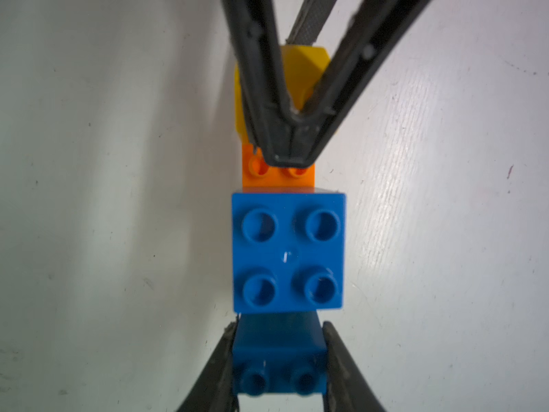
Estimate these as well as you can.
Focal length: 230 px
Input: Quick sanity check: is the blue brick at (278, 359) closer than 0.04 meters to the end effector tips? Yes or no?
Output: yes
